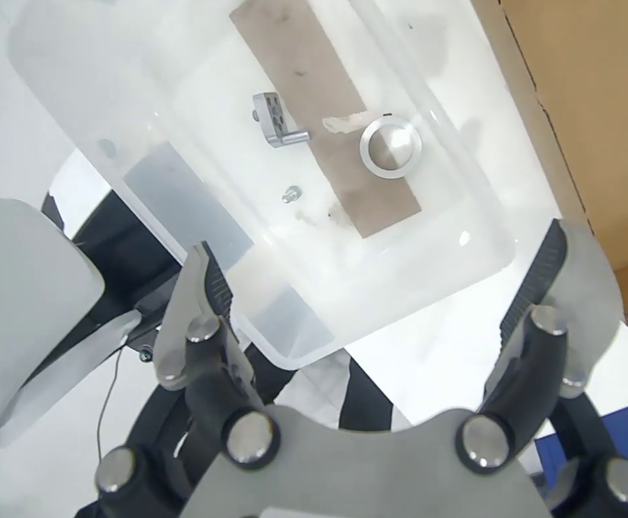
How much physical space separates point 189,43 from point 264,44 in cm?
6.7

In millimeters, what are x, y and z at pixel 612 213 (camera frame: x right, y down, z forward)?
(245, -35, 221)

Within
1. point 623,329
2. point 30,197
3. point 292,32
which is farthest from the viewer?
point 30,197

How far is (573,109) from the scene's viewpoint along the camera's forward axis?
196 mm

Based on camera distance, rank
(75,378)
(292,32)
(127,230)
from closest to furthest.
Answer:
(292,32), (75,378), (127,230)

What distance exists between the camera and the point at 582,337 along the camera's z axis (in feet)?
0.239

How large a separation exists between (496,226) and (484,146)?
0.315ft

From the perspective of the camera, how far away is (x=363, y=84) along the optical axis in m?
0.235

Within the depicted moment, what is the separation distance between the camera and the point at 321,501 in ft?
0.185

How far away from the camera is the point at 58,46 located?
20.7 cm

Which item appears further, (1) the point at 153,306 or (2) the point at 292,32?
(1) the point at 153,306

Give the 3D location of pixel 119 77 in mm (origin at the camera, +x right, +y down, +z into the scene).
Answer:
(-168, -156, 275)

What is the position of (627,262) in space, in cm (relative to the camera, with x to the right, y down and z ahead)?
(27.1, 0.6, 23.4)

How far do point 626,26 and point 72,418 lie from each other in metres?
2.379

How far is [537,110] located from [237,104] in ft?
0.757

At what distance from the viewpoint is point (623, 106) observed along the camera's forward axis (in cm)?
18.6

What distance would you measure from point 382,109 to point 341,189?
7.6 centimetres

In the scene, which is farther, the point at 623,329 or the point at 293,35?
the point at 623,329

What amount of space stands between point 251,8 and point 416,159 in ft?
0.574

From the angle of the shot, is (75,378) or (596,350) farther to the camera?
(75,378)

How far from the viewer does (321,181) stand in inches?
11.06

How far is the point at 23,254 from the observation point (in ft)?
1.021

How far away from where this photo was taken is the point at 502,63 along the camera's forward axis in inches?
7.54
